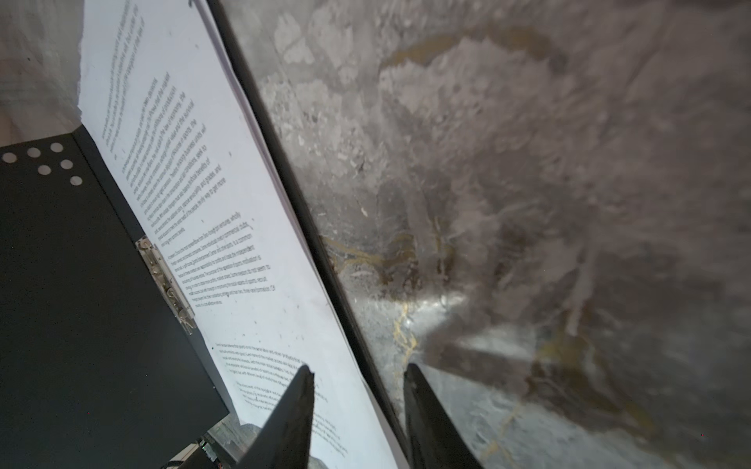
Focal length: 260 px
### What's the spacing between the jaw tips and the metal clip at <162, 277> (m)? Number only.
0.250

### Can you tell me the distance from the gripper's fingers to the paper at <162, 118> (m)? Number only.
0.153

